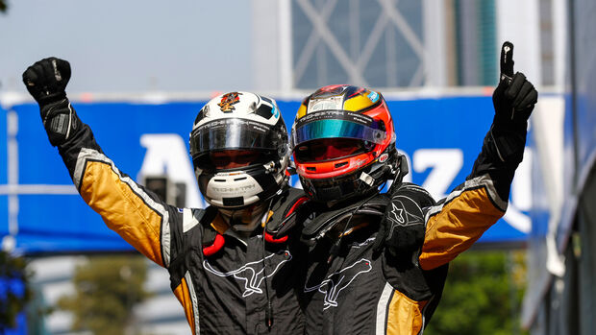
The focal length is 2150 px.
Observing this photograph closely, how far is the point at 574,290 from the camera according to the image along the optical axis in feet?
61.2

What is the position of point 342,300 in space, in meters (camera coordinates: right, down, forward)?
(0.19, 0.57, 9.20)

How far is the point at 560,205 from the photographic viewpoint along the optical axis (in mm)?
21359

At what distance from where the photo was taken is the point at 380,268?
9203 mm

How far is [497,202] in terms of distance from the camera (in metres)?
8.39

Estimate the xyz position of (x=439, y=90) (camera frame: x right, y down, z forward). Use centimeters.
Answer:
(174, -94, 2641)

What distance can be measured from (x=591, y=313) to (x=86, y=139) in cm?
702

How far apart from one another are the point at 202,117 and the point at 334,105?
98 cm

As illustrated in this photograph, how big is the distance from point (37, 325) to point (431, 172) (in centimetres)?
552

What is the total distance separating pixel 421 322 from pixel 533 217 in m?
15.9

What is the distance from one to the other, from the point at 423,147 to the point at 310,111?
15.8 meters

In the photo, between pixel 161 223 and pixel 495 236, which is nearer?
pixel 161 223

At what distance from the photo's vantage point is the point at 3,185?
2595 centimetres

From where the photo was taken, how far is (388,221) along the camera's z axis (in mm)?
8977

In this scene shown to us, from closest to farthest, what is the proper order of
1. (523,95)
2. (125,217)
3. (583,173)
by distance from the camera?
1. (523,95)
2. (125,217)
3. (583,173)

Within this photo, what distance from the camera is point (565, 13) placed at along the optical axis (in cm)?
1911

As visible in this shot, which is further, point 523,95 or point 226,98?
point 226,98

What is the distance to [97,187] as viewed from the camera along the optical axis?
386 inches

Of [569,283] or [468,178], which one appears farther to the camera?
[569,283]

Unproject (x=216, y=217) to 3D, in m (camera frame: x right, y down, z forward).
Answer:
(-0.39, 0.24, 10.30)

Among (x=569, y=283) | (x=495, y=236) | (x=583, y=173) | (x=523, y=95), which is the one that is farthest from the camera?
(x=495, y=236)

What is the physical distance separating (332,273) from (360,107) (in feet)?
2.56

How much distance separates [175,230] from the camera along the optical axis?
10.1 metres
